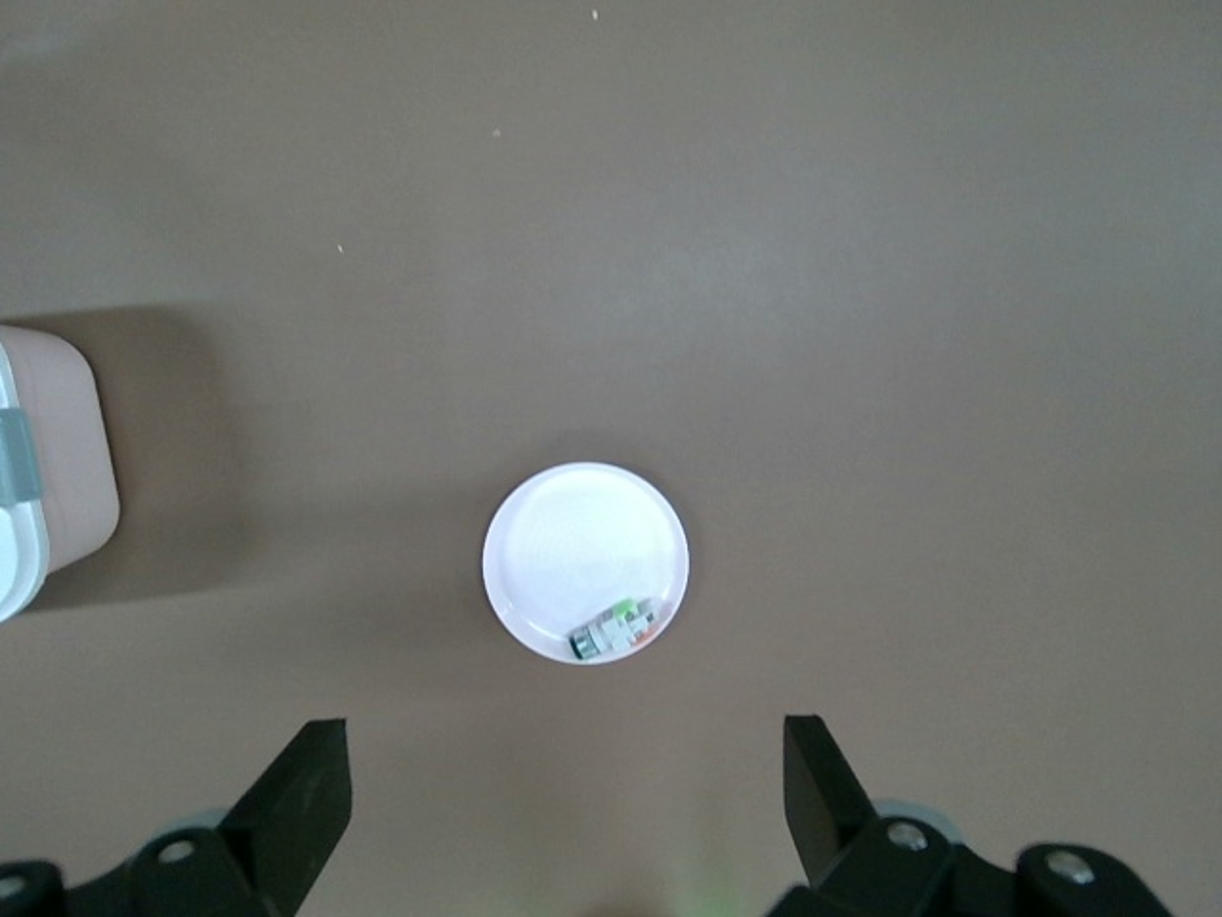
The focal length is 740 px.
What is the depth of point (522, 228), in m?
0.64
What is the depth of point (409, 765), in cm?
69.8
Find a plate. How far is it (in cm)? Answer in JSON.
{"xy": [583, 545], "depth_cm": 67.2}
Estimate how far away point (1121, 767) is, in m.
0.72
